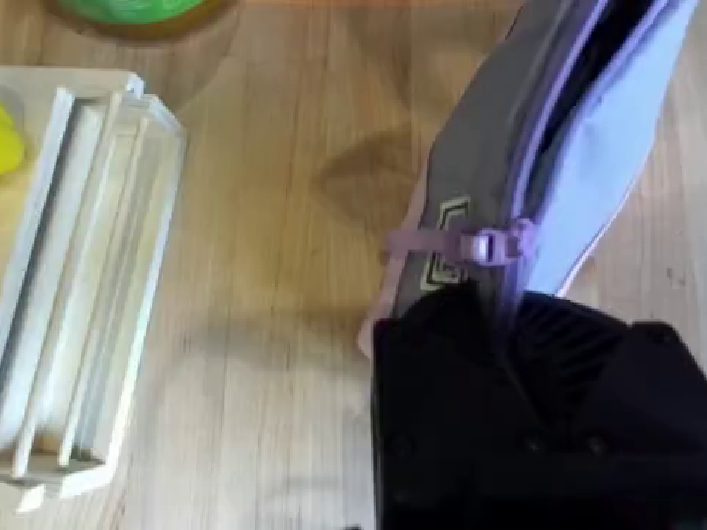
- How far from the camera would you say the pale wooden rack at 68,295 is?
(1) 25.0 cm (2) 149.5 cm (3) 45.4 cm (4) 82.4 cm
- 1
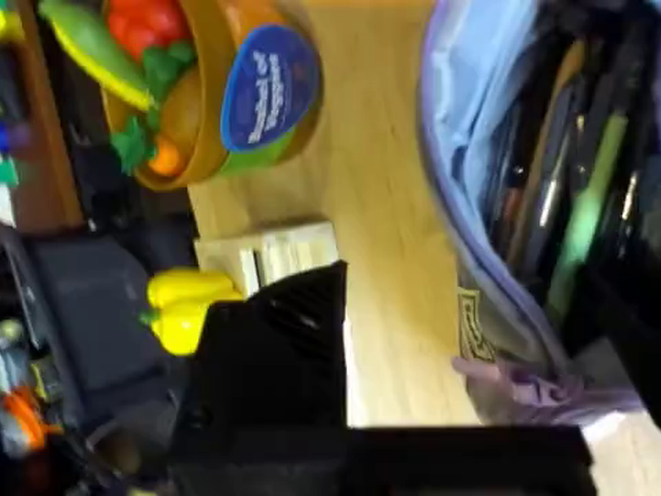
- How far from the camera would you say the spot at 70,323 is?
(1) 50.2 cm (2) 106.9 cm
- 2
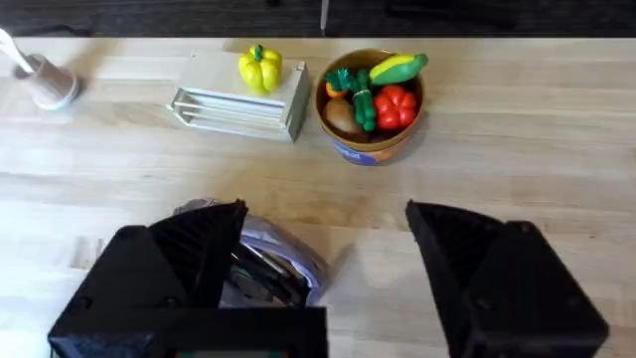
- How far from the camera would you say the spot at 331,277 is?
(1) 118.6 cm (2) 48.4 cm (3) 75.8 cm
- 2
